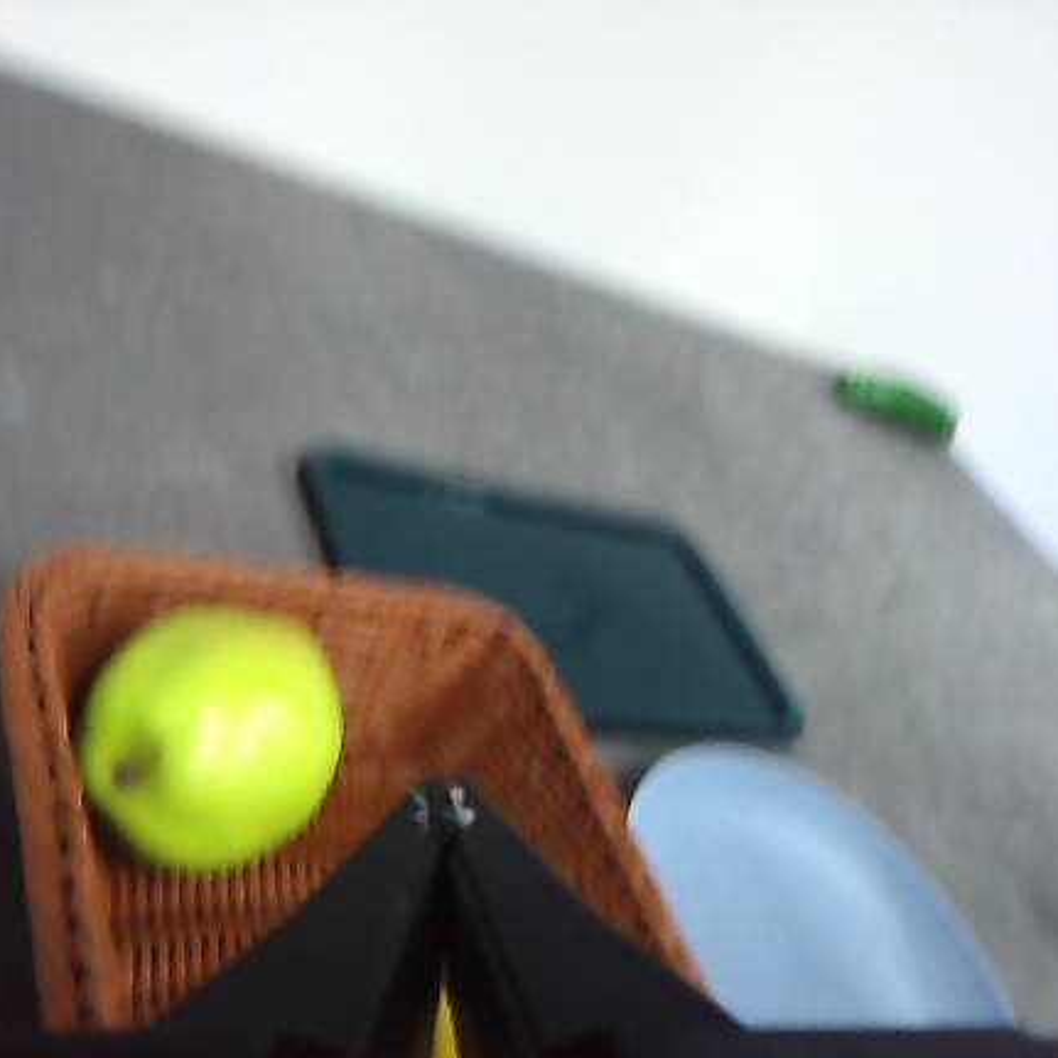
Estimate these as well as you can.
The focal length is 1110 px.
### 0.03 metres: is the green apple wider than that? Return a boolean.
true

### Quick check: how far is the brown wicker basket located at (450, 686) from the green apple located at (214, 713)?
0.143 metres

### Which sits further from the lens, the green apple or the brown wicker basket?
the brown wicker basket

